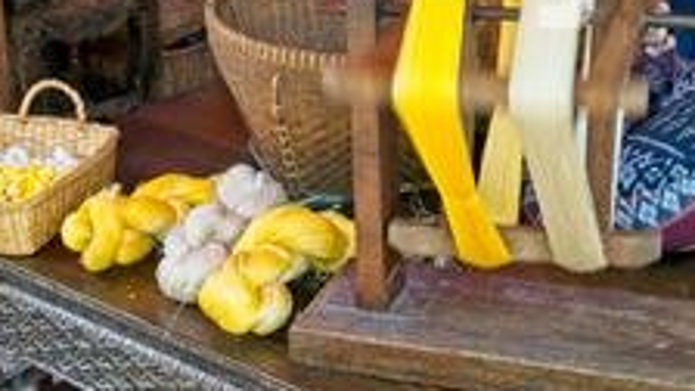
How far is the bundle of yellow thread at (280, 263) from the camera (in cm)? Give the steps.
Endpoints: (331, 210), (217, 328)
Physical size: about 19.6 cm
Apparent size = sqrt((331 - 217)^2 + (328 - 210)^2) = 164 px
Focal length: about 1460 px
Distance = focal length * physical size / apparent size = 1460 * 19.6 / 164 = 174.5 cm
